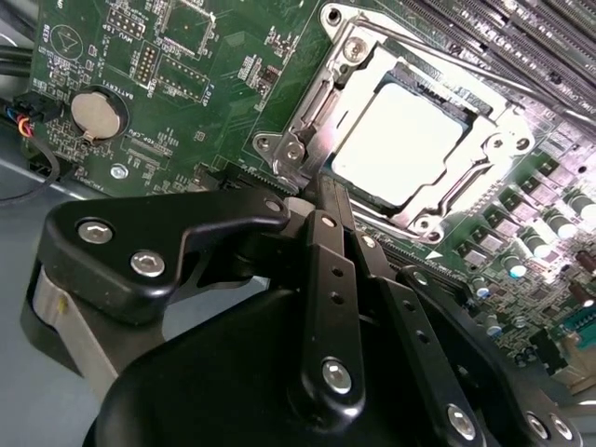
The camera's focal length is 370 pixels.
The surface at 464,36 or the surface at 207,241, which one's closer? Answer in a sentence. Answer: It looks like the surface at 207,241 is nearer.
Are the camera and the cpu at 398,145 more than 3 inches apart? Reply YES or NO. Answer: YES.
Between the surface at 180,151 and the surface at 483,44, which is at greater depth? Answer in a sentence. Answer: The surface at 180,151 sits farther back.
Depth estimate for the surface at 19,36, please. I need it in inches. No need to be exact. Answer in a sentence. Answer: It's 6 inches away.
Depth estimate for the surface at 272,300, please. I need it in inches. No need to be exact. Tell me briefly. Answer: Estimated at 3 inches.
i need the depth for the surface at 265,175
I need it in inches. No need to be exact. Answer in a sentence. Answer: I'd estimate 7 inches.
